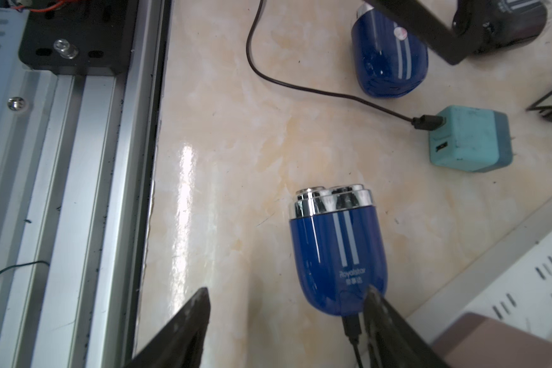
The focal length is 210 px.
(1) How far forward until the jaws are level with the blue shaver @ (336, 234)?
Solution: 32 mm
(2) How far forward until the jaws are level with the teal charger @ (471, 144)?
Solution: 85 mm
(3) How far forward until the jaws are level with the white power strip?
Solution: 36 mm
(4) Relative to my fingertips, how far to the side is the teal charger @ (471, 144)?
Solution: Right: 131 mm
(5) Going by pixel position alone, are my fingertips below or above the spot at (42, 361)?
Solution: Above
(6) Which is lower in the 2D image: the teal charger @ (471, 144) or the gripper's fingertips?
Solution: The gripper's fingertips
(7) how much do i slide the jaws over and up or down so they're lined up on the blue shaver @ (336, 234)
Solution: Right: 28 mm; up: 10 mm
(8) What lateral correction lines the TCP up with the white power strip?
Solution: Right: 159 mm
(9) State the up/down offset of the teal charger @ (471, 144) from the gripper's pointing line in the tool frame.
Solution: Up: 43 mm
